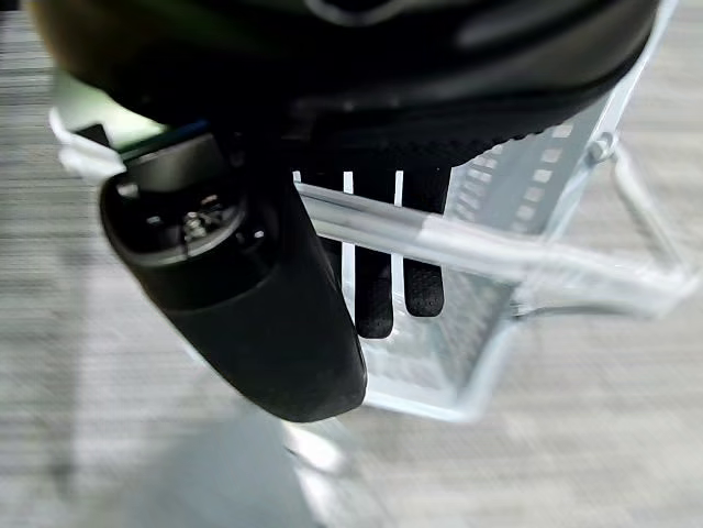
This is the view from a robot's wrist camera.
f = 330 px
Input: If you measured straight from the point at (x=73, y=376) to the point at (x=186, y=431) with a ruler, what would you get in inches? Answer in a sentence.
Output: The point at (x=73, y=376) and the point at (x=186, y=431) are 9.0 inches apart.
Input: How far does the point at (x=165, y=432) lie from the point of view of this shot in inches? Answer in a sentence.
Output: The point at (x=165, y=432) has a depth from the camera of 22.9 inches.
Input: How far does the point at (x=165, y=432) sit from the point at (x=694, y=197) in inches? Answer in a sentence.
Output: From the point at (x=694, y=197) to the point at (x=165, y=432) it is 45.2 inches.
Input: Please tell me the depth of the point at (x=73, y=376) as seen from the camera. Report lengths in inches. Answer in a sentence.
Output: The camera's distance to the point at (x=73, y=376) comes out to 23.4 inches.
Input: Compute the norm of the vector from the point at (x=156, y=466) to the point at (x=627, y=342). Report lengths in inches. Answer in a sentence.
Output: Measured in 3D, the distance from the point at (x=156, y=466) to the point at (x=627, y=342) is 35.0 inches.
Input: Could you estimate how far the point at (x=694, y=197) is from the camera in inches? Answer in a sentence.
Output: From the viewpoint of this photo, the point at (x=694, y=197) is 27.3 inches away.
